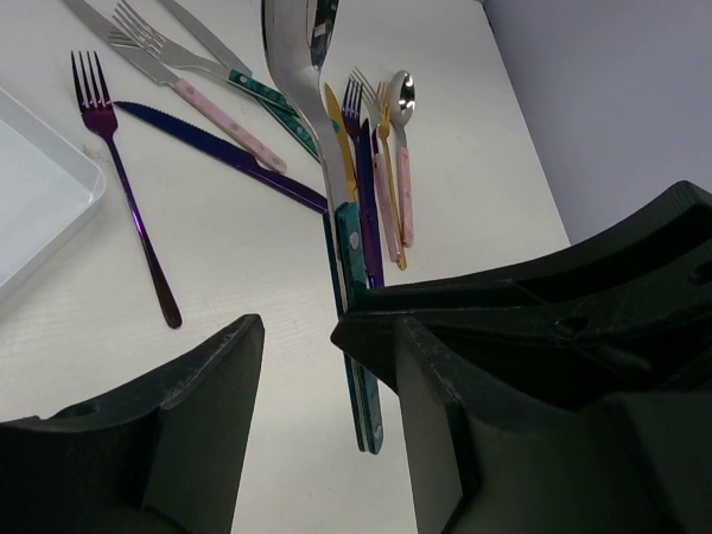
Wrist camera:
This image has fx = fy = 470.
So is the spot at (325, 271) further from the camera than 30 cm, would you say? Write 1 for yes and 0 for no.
1
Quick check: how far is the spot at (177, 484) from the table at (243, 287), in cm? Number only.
30.3
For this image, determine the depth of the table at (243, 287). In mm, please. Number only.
374
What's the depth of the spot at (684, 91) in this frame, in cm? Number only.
60.2
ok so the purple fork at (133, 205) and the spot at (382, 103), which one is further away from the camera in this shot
spot at (382, 103)
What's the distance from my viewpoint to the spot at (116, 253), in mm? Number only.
325
